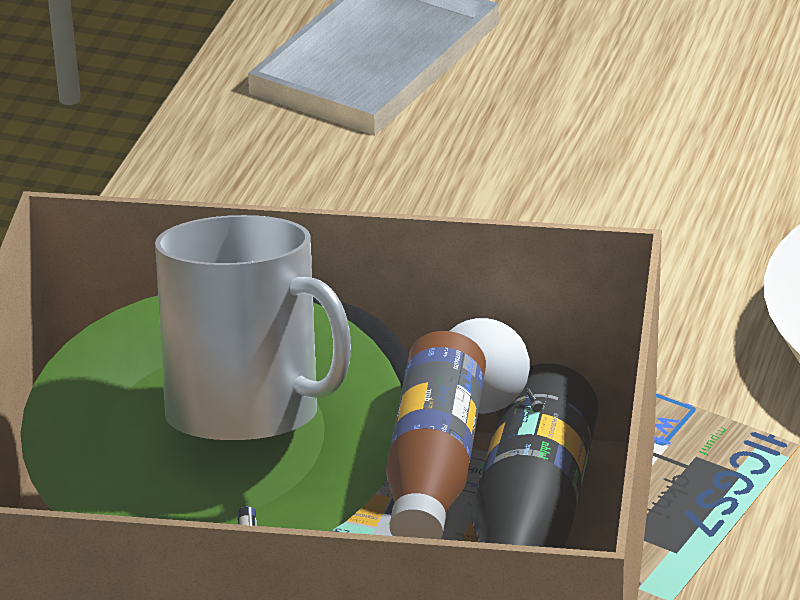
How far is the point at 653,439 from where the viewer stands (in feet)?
6.258

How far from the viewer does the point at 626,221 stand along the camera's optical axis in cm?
212.5

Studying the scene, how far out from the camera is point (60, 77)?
3862 millimetres

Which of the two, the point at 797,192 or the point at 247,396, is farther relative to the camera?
the point at 797,192

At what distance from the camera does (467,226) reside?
1.838m

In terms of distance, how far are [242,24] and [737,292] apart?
50.7cm

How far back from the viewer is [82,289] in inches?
75.17

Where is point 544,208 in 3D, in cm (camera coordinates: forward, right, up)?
(214.0, 10.4, 6.6)

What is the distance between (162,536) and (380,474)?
0.159 m

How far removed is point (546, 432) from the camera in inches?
70.66

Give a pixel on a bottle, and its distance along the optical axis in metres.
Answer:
(537,461), 1.764 metres

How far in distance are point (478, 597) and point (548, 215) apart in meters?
0.562

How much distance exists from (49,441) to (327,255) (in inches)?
8.82

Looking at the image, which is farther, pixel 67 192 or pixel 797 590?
pixel 67 192

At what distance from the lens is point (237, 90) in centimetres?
227.3

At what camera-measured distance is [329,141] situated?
221.5cm

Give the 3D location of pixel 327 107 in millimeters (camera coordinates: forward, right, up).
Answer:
(2230, -54, 144)

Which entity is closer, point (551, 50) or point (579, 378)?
point (579, 378)
